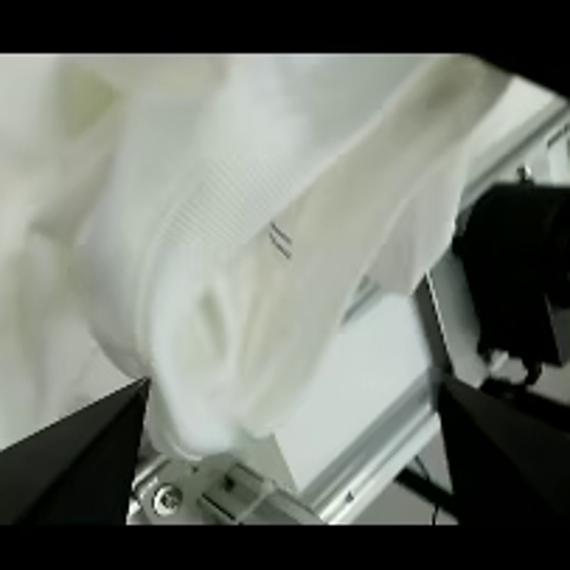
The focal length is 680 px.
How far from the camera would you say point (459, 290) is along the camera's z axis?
1.863ft

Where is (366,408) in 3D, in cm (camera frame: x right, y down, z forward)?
(6.4, 9.8, 53.3)

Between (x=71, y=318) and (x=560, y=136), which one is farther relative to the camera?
(x=560, y=136)

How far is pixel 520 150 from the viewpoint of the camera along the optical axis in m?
0.579

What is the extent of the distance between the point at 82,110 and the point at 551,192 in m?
0.343

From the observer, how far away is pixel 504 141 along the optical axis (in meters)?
0.576

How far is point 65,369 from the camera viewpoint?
1.156ft

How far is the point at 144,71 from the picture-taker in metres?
0.350

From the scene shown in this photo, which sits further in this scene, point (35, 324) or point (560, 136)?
point (560, 136)

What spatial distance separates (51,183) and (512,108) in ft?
1.316

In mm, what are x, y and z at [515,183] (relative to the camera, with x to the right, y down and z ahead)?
(185, -81, 548)

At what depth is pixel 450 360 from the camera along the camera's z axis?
582 millimetres

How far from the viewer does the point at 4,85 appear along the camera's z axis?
32.8 centimetres

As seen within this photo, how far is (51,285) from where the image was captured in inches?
13.55

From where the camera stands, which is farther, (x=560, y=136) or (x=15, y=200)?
(x=560, y=136)

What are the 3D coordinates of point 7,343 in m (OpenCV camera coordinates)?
(-0.141, 0.030, 0.338)

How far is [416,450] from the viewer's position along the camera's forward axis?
56.3 cm

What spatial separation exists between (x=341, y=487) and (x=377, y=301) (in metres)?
0.146

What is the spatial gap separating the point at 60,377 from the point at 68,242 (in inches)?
2.83

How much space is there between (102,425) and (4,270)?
252mm

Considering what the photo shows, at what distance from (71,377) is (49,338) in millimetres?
28
